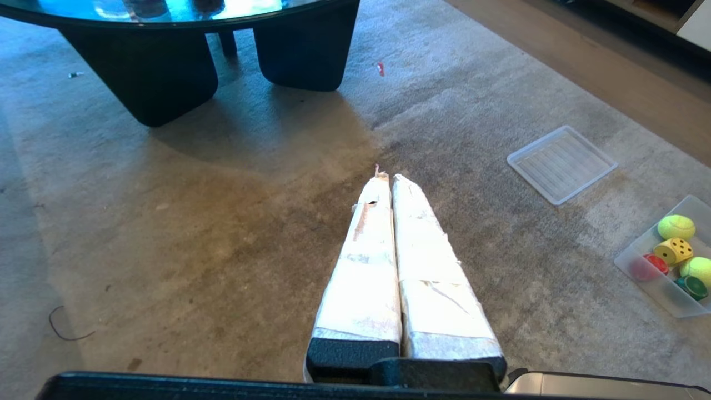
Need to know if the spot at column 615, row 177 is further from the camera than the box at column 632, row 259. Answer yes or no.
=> yes
